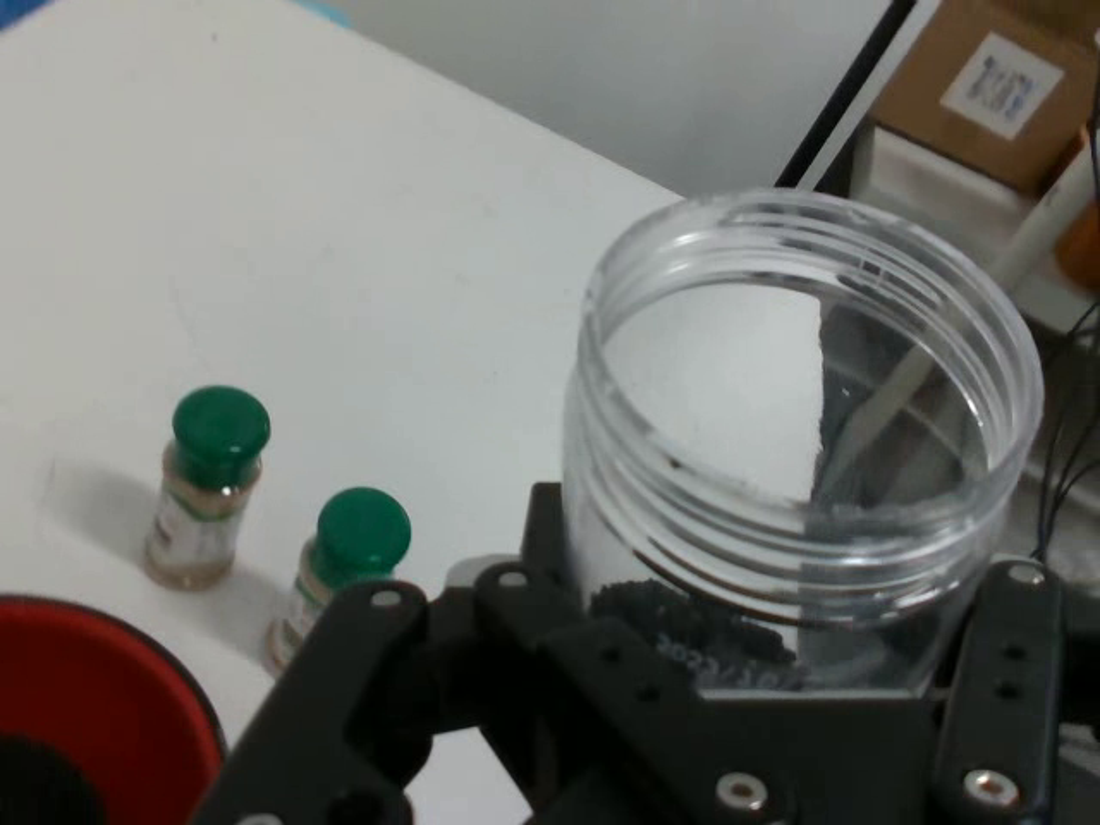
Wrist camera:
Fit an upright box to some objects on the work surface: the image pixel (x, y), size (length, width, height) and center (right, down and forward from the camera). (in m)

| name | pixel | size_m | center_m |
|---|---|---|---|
| glass vial with green cap | [212, 468] | [0.036, 0.032, 0.103] | [-0.145, 0.037, 0.440] |

